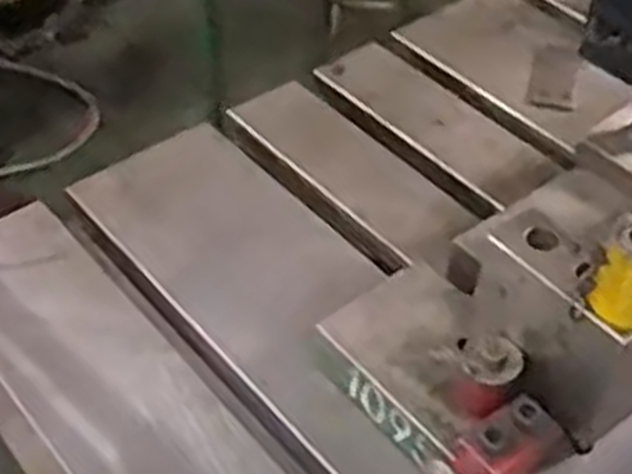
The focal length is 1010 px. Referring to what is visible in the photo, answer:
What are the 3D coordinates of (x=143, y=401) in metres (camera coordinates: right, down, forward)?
(-0.116, 0.111, 0.676)

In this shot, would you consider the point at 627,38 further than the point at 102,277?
No

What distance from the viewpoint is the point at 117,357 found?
2.272ft

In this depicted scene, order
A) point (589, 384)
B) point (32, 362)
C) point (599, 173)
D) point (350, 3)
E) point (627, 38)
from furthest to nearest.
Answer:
point (350, 3), point (599, 173), point (32, 362), point (589, 384), point (627, 38)

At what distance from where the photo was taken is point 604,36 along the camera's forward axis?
53.0cm

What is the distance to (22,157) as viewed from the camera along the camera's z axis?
203.5cm

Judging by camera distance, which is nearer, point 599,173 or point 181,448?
point 181,448

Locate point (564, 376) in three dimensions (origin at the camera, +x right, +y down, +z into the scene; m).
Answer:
(0.154, 0.086, 0.625)

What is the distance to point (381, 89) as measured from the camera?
0.901 metres

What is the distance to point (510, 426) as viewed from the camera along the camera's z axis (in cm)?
61.1

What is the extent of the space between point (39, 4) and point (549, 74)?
4.753 feet

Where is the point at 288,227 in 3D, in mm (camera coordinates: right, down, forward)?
(-22, -8, 806)

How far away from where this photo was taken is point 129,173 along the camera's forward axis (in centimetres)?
82.7

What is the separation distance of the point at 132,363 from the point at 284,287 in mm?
143

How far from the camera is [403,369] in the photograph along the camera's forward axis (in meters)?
0.672

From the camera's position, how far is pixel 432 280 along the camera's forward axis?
2.368 ft

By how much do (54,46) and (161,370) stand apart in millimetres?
1696

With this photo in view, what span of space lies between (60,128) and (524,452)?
1664mm

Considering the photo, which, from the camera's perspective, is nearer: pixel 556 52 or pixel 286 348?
pixel 286 348

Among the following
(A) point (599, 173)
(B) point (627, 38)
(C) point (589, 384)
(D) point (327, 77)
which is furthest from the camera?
(D) point (327, 77)

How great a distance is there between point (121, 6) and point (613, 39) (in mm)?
1775

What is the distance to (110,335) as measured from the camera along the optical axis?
0.704 m

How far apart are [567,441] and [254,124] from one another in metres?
0.404
